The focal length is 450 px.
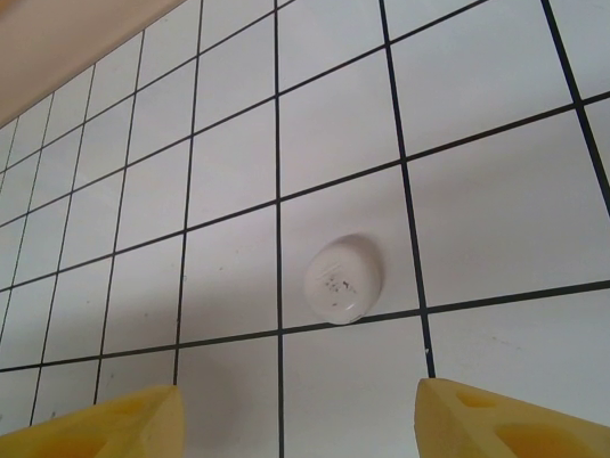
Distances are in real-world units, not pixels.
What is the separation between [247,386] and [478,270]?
0.552 feet

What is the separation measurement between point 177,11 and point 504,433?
0.567 m

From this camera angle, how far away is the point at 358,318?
0.896 ft

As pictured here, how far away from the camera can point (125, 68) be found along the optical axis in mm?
551

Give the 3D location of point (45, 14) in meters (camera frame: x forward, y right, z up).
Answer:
(0.585, -0.344, 0.285)

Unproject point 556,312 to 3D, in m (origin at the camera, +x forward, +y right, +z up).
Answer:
(0.224, 0.124, -0.041)

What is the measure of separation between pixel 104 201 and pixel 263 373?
29.1 cm

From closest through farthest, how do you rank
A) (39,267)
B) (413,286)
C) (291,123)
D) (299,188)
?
(413,286) < (299,188) < (291,123) < (39,267)

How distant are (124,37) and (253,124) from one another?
12.88 inches

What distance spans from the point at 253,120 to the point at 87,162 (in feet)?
0.841

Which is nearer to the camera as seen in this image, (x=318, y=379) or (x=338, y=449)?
(x=338, y=449)

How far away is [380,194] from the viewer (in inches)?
11.80

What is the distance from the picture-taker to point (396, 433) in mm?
244

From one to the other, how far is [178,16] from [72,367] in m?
0.400

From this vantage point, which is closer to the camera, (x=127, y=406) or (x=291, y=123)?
(x=127, y=406)

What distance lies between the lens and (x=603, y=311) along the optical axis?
0.702ft

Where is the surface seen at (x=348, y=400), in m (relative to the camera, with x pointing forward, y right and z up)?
(0.265, 0.026, -0.102)

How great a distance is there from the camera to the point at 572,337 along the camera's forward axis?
0.712 feet

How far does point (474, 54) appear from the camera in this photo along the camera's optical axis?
296 mm

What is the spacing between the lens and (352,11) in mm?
368

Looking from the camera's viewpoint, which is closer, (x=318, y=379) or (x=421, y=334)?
(x=421, y=334)

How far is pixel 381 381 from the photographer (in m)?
0.258

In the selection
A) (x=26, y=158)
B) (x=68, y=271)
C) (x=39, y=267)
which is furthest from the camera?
(x=26, y=158)
